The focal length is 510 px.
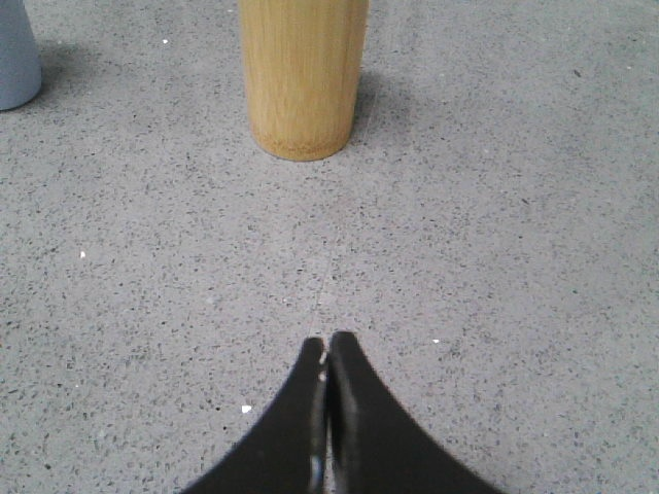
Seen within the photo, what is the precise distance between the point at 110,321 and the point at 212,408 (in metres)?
0.08

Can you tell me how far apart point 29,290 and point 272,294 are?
5.45 inches

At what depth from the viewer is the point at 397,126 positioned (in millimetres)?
401

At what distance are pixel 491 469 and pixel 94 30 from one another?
453 millimetres

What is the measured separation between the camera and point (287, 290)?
30.6 centimetres

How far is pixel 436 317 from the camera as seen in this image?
30.1cm

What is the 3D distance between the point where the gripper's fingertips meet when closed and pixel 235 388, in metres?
0.17

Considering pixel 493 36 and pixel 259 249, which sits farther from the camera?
pixel 493 36

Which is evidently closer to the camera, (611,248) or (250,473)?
(250,473)

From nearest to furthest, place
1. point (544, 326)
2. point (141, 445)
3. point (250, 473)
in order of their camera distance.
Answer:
point (250, 473) < point (141, 445) < point (544, 326)

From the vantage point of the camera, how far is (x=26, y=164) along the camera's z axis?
0.35 metres

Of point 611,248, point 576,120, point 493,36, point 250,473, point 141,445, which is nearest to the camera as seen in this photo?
point 250,473

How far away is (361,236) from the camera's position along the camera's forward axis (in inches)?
13.15

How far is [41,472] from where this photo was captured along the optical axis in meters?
0.24

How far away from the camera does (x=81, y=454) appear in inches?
9.63

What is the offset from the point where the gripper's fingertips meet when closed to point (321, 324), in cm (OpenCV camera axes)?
(-0.6, 2.0, 17.7)

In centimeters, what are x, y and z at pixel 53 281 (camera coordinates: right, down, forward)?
(-15.9, 2.7, 29.8)

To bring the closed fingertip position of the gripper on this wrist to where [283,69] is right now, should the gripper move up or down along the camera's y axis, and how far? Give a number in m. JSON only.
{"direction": "up", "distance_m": 0.132}

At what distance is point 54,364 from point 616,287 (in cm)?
33.3

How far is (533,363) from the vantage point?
0.947 feet

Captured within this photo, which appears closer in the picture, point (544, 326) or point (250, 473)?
point (250, 473)

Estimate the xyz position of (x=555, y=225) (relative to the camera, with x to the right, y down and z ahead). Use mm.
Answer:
(157, -6, 350)

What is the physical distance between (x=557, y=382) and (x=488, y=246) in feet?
0.31

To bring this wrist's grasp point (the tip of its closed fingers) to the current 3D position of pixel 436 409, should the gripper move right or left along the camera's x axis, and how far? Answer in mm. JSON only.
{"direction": "right", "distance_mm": 55}

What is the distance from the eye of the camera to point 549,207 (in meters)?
0.36

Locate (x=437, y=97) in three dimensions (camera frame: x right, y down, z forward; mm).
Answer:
(93, -115, 426)

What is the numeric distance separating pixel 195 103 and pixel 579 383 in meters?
0.33
